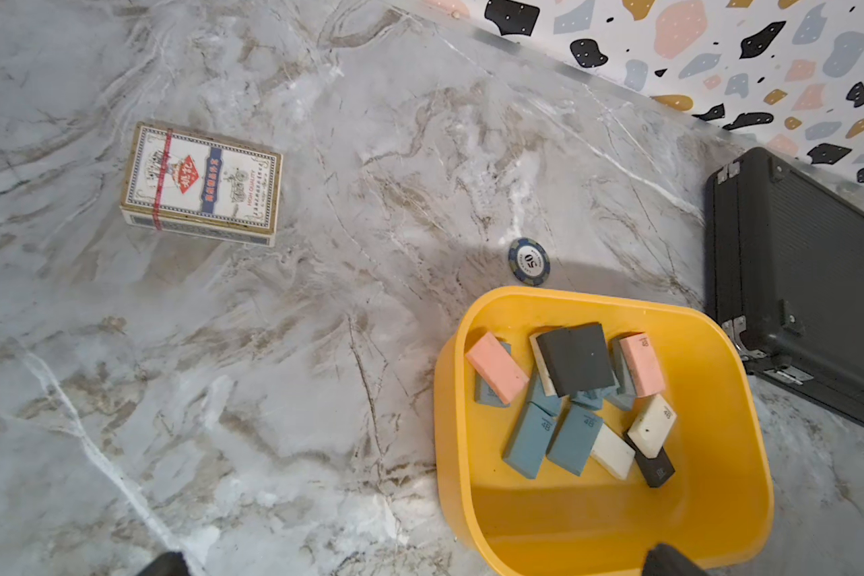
**Question:** Would you agree or disagree that, from the camera's view, the poker chip near 528,259 is not on the gripper's right?
**Answer:** disagree

**Question:** If a robot misplaced the poker chip near 528,259 onto the card pack near 201,184's location, which direction in the image fixes it, left or right?
**Answer:** right

**Question:** If the goal is to get the storage box near 584,524 nearer the photo's vertical midline, should I tap its right or left side?
**Answer:** right

